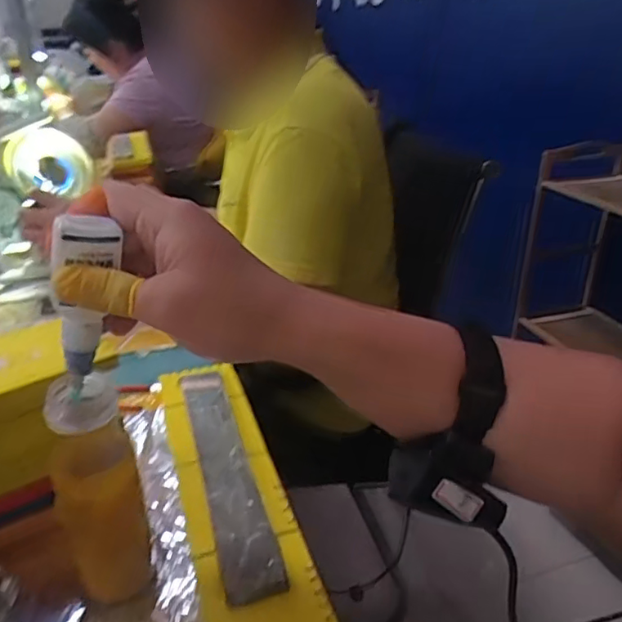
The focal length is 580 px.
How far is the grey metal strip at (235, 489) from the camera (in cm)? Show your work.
Endpoints: (202, 372), (260, 601)
True size ≈ 20.4 cm
Size in the image = √((260 − 202)² + (601 − 372)²) = 236 px
Depth = focal length × true size / size in the image = 580 × 20.4 / 236 = 50.1 cm
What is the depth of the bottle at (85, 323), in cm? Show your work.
Endpoints: (88, 215), (74, 387)
True size ≈ 9.7 cm
Size in the image = √((88 − 74)² + (387 − 215)²) = 173 px
Depth = focal length × true size / size in the image = 580 × 9.7 / 173 = 32.5 cm
